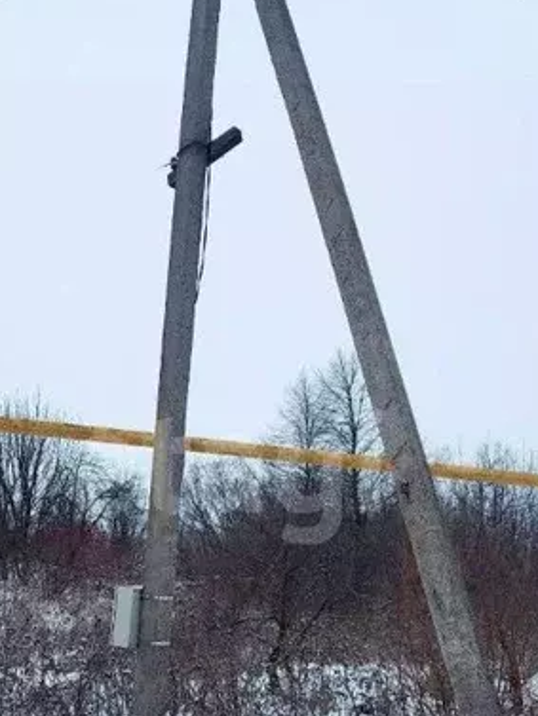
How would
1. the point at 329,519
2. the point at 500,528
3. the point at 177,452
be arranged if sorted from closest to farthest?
1. the point at 177,452
2. the point at 500,528
3. the point at 329,519

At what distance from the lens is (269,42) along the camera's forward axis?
3.82 m

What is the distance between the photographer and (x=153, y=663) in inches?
178

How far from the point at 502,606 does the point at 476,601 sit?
20 centimetres

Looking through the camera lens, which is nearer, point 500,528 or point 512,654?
point 512,654

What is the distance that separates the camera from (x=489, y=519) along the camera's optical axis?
7483 mm

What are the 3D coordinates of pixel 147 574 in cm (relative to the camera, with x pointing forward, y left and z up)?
(466, 62, -111)

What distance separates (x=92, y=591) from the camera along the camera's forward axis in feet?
38.5

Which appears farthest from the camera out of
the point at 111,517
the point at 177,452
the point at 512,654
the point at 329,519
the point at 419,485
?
the point at 111,517

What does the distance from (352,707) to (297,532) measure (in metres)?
2.65

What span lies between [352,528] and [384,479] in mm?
707

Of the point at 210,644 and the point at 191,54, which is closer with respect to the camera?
the point at 191,54

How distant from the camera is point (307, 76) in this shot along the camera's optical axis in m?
3.74

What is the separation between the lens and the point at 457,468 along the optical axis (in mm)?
5401

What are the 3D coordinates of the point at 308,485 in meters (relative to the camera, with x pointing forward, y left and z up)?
(12.71, -0.54, -1.76)

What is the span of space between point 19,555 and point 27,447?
12.4m

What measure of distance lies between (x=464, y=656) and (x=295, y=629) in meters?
5.30

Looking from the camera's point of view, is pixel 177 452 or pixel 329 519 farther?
pixel 329 519

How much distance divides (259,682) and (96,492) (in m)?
24.2

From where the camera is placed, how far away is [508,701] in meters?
6.05

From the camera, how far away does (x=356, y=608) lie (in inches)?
315

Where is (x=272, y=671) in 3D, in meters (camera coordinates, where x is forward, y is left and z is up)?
(7.50, -0.04, -2.60)

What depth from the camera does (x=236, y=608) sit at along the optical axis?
842 centimetres
